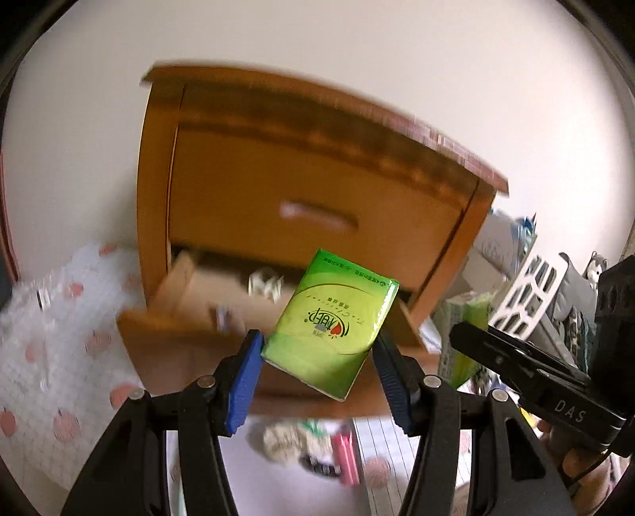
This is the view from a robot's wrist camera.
Query: Pick the farther one: the surface at [484, 384] or the surface at [269, 195]. Answer in a sentence.
Result: Comparing how far the surface at [484, 384] and the surface at [269, 195] are from the camera, the farther is the surface at [484, 384].
Query: Depth reading at the green tissue pack at [330, 322]? [mm] Answer in a sentence. If something is missing from the image, reply "none".
Result: In this image, the depth of the green tissue pack at [330, 322] is roughly 114 millimetres.
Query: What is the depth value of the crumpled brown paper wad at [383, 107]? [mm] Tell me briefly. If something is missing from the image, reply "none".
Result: none
